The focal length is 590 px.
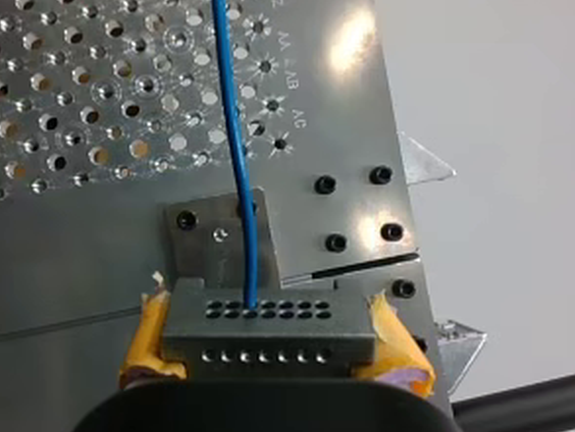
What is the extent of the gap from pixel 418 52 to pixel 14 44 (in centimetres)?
20.7

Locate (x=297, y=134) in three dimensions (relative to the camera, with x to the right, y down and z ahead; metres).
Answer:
(0.005, -0.042, 0.304)

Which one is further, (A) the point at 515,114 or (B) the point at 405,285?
(A) the point at 515,114

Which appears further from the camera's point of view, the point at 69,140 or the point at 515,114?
the point at 515,114

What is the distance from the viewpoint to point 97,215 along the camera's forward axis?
28.9cm

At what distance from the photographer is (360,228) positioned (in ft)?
1.006

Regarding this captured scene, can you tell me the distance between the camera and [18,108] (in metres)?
0.286

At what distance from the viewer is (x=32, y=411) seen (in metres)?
0.281

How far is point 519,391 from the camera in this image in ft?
1.138

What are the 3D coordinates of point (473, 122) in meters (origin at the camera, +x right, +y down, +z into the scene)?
(0.102, -0.051, 0.331)

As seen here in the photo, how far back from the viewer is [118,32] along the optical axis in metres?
0.297

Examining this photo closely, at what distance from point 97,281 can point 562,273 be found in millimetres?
254

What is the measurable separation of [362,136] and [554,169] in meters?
0.115

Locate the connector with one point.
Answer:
[263, 321]

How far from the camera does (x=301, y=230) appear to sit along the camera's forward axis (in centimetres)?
30.2

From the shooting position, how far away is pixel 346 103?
0.308m
